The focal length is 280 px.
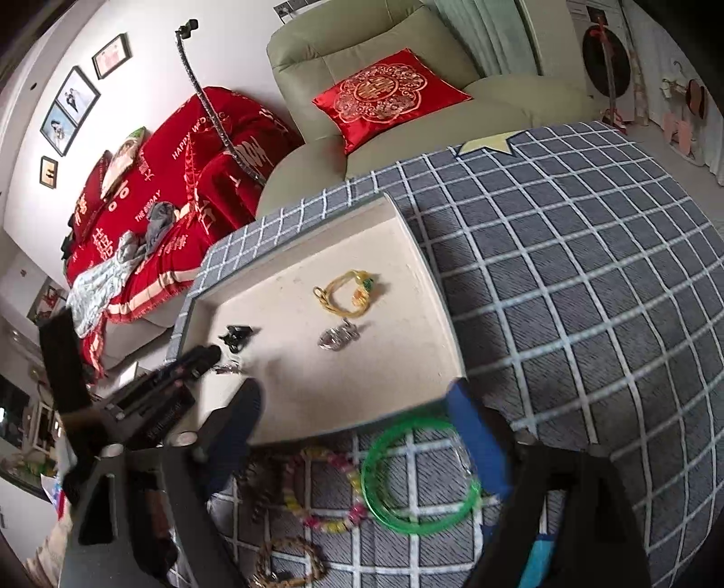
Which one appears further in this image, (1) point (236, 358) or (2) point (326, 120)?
(2) point (326, 120)

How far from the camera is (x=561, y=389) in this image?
133mm

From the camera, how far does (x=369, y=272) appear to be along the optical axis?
10.09 inches

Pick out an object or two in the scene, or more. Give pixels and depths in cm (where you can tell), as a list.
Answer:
- tray (435, 290): 18.6 cm
- green bangle (421, 475)
- brown bead bracelet (290, 566)

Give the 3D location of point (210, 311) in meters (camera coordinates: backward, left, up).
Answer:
(-0.352, 0.200, -0.004)

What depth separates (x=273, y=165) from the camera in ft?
3.44

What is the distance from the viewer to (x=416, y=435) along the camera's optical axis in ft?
0.54

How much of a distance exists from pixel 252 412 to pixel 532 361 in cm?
16.4

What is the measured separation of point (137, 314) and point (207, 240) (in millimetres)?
694

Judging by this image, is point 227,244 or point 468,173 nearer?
point 468,173

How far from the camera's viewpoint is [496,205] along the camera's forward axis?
0.770ft

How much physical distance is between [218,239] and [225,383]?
29.00 inches

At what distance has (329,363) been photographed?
22.1cm

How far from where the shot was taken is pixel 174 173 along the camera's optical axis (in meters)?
1.19

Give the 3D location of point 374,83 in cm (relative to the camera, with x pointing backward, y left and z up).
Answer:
(-66.0, -6.3, 70.8)

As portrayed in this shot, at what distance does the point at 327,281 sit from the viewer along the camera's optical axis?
27.5 cm

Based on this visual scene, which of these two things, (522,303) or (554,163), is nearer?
(522,303)

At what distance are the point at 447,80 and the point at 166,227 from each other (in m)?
1.48
